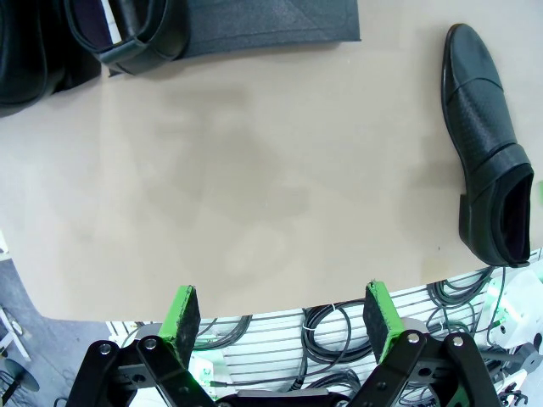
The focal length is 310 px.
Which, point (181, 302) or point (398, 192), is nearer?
point (181, 302)

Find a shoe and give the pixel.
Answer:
(137, 29)

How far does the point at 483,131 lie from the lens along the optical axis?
24.4cm

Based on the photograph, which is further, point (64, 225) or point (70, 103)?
point (64, 225)

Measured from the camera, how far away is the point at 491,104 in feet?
0.810

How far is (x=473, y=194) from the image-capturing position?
280 millimetres

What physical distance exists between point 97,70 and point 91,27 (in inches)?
5.35

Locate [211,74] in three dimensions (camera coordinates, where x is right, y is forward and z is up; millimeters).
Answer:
(-59, 278, 130)

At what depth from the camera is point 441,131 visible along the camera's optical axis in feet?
0.992

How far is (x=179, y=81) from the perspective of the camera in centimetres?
27.9

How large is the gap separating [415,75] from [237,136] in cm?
20.0

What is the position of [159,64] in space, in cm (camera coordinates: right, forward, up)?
(-7.5, 18.0, 9.5)

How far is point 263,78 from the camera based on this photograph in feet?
0.924

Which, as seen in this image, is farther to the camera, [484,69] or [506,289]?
[506,289]

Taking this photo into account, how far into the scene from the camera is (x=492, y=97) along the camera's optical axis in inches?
9.76

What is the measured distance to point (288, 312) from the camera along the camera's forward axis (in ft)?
1.770

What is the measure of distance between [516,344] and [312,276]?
60.9 cm

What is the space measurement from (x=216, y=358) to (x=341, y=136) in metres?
0.490
